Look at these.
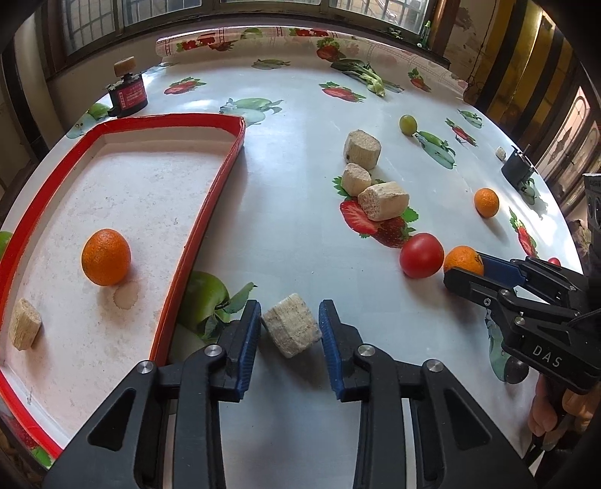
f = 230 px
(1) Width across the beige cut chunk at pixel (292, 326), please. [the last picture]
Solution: The beige cut chunk at pixel (292, 326): about 0.02 m.
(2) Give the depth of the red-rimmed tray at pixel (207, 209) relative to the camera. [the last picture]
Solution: Depth: 0.14 m.
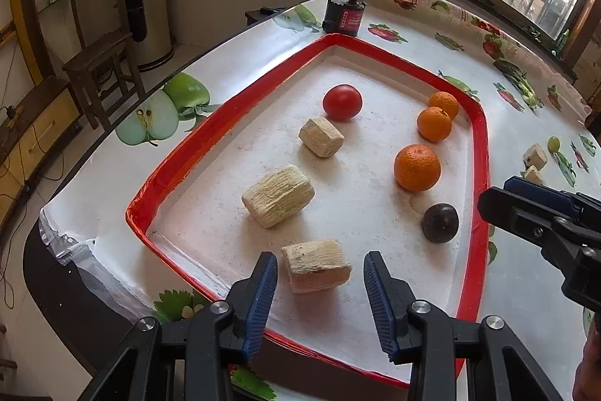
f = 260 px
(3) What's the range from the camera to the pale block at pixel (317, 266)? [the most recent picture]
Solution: Estimated at 0.12 m.
